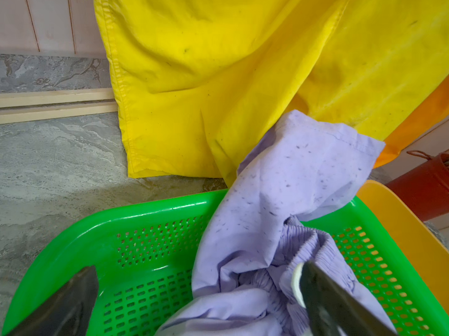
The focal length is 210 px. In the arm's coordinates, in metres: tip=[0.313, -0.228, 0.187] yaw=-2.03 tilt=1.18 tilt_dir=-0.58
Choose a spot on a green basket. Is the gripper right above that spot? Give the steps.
Green basket: at (138, 241)
Where the gripper would land: (152, 310)
Offset right in the image ≈ -0.027 m
Offset up in the image ≈ 0.046 m
Image right, in the arm's axes = (cos(yaw), sin(yaw)) = (cos(-2.03), sin(-2.03)) = (-0.443, -0.896)
Image up, in the arm's axes = (-sin(yaw), cos(yaw)) = (0.896, -0.443)
Move = offset right × image right + offset up × image up = -0.027 × (-0.443, -0.896) + 0.046 × (0.896, -0.443) = (0.053, 0.004) m
Target = tip + move = (0.313, -0.228) + (0.053, 0.004) = (0.366, -0.224) m
Distance to move = √(0.053² + 0.004²) = 0.053 m
Lined up (within 0.02 m)? 0.053 ≥ 0.02, so no
